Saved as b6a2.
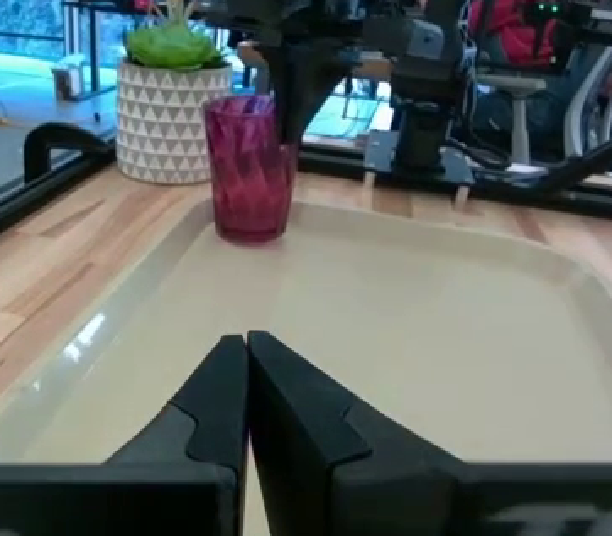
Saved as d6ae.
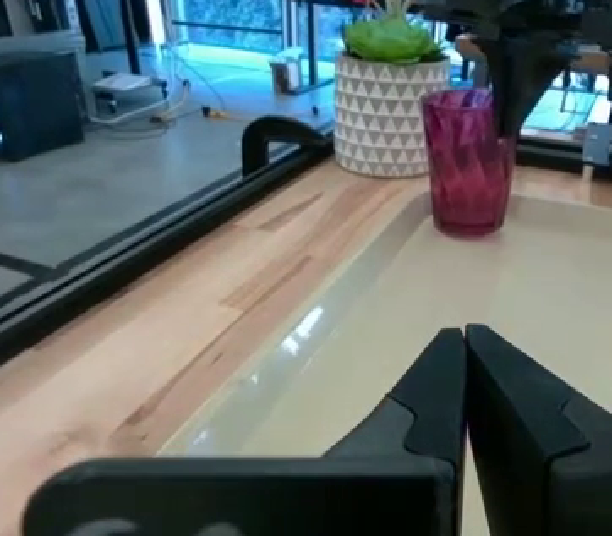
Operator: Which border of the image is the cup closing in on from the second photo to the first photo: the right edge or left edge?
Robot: Left edge.
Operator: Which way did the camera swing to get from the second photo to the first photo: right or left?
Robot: Right.
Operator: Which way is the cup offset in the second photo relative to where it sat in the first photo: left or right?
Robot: Right.
